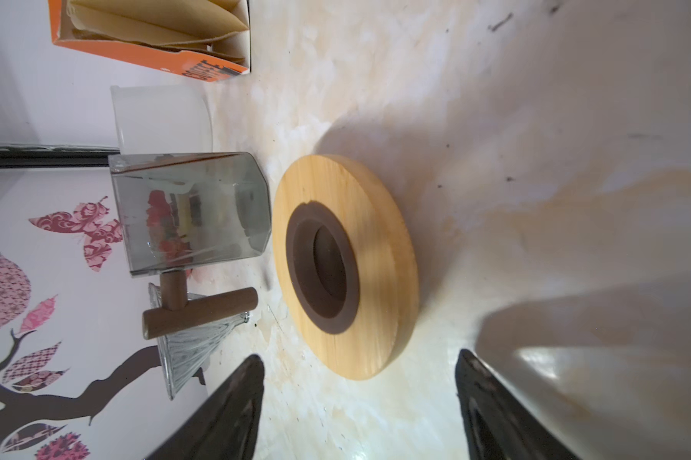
what sideways move puts the gripper in line with the orange box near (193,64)? Tell me briefly.
5.4 in to the left, roughly.
gripper pushed 4 in where it points... still short of the orange box?
Yes.
In its own camera frame, must the tool tip rise or drop to point straight at the orange box? Tell me briefly.
Move the hand up.
